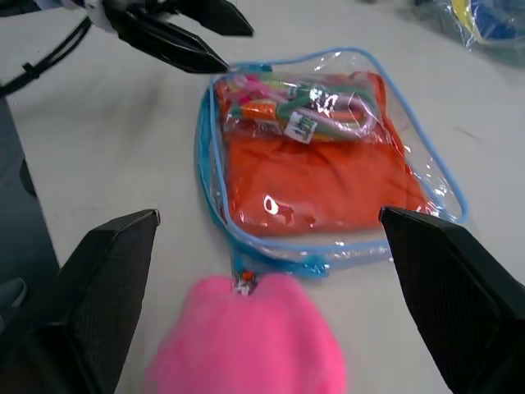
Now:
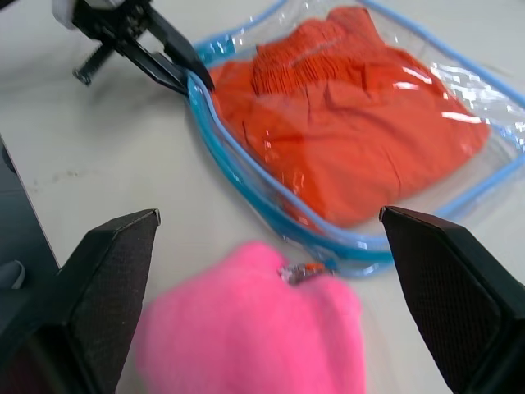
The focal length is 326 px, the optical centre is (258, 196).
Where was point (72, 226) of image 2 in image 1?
hidden
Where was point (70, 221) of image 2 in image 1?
hidden
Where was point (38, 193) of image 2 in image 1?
[57, 224]
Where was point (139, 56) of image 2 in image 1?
moved
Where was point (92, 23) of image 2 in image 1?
moved
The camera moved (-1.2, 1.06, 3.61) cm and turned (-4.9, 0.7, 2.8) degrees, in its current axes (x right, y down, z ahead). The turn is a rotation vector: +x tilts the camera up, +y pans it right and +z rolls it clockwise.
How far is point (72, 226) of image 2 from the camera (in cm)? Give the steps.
Match in image 1: hidden, so can't triangulate
Depth ≈ 20.9 cm
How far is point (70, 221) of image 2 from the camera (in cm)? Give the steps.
Match in image 1: hidden, so can't triangulate
Depth ≈ 21.1 cm
